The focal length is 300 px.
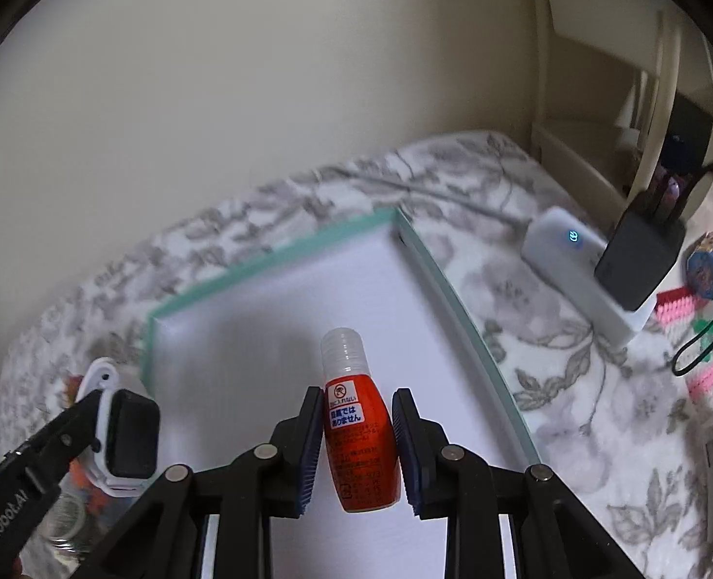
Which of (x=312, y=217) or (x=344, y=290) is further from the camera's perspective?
(x=312, y=217)

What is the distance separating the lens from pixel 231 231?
1.002 feet

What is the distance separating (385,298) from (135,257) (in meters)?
0.36

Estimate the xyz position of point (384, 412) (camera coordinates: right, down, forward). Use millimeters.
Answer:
(11, 46, 106)

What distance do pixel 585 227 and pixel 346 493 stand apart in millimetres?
241

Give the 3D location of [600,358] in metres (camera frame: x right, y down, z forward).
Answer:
(0.169, 0.042, 0.152)

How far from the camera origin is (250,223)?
30.4cm

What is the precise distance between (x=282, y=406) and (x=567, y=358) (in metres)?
0.19

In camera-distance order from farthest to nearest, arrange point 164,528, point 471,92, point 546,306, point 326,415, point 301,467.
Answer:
point 471,92 → point 546,306 → point 326,415 → point 301,467 → point 164,528

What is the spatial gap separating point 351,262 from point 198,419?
0.17 meters

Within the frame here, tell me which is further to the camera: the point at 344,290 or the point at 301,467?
the point at 344,290

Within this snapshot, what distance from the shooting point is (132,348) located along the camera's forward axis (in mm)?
242

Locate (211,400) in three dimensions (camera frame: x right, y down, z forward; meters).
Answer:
(-0.106, 0.079, 0.189)

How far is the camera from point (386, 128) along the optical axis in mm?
341

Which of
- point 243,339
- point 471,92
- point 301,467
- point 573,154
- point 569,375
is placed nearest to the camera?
point 301,467

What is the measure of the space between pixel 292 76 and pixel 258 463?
1.174ft

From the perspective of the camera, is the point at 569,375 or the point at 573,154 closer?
the point at 569,375

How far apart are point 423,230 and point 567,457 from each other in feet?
0.67

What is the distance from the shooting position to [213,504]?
0.06 m

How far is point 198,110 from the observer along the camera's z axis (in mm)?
270

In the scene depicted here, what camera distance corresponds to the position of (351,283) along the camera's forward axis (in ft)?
0.74

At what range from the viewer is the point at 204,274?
0.27m

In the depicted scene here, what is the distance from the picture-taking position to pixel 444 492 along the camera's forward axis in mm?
64
